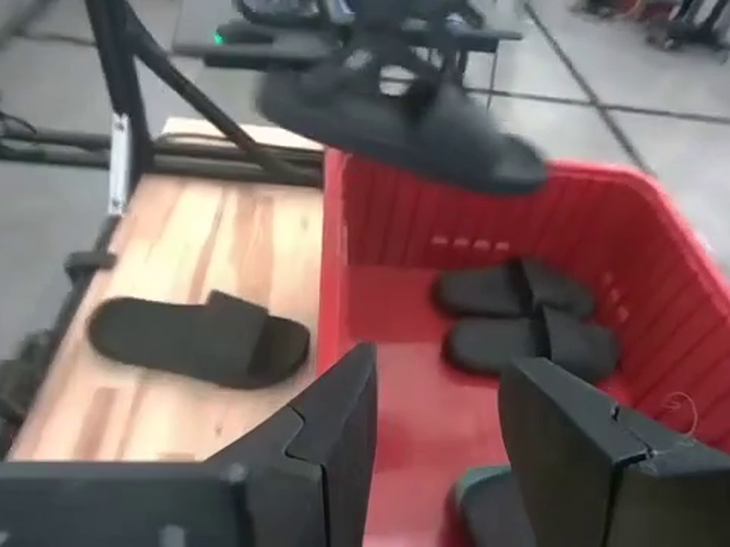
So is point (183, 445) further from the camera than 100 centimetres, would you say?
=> No
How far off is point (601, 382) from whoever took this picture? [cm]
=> 64.1 centimetres
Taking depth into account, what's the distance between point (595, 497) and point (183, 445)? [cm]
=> 54.5 centimetres
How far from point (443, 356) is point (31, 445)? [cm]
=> 46.8 centimetres
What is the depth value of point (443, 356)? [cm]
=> 65.1 centimetres
